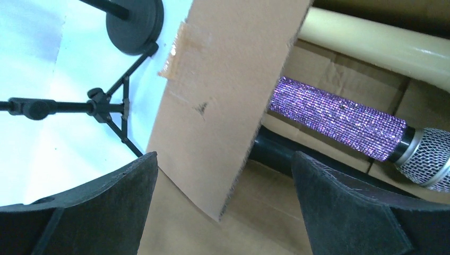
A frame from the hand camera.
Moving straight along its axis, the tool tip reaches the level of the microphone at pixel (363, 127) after 0.047 m.
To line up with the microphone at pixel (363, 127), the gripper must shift right.
